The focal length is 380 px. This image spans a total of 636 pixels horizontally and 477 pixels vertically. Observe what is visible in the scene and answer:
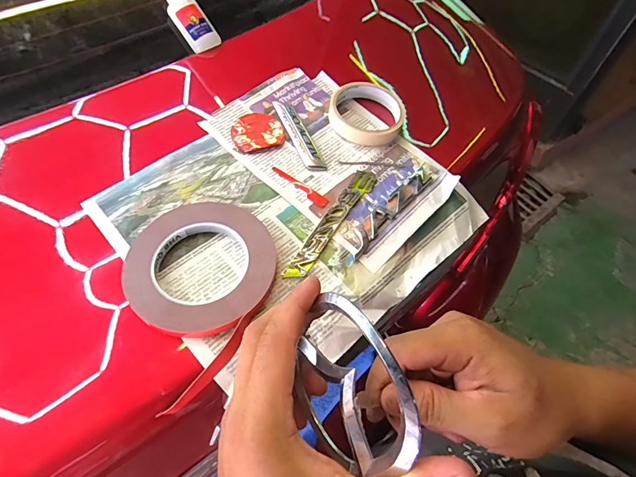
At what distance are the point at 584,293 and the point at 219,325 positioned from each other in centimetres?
171.9

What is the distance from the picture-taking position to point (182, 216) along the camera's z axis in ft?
1.171

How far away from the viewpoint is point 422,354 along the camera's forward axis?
21.6cm

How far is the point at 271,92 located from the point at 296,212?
6.97 inches

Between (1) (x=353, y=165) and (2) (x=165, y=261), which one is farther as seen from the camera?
(1) (x=353, y=165)

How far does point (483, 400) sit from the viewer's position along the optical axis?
209 millimetres

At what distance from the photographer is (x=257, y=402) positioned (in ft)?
0.599

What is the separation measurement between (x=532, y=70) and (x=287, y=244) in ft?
6.760

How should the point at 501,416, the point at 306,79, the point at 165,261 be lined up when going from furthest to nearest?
the point at 306,79
the point at 165,261
the point at 501,416

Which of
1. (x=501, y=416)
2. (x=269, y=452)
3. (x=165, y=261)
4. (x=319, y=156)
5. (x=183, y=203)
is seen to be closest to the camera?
(x=269, y=452)

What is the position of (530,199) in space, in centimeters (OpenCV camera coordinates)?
(110.5, -20.4, 192.3)

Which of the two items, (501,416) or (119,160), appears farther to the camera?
(119,160)

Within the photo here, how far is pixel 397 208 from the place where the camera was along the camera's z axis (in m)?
0.379

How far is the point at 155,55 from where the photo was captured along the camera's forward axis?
18.83 inches

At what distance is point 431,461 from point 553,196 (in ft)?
7.060

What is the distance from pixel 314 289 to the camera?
0.729 feet

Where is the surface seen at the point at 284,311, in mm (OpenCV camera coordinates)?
(-18, 40, 208)

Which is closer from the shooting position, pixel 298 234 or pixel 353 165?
pixel 298 234

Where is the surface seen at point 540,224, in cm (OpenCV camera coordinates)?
(107.5, -6.7, 178.1)

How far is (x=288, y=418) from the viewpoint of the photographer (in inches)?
7.21

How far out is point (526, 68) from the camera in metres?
1.958

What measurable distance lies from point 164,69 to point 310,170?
0.771 ft

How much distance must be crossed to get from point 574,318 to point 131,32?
174.1cm
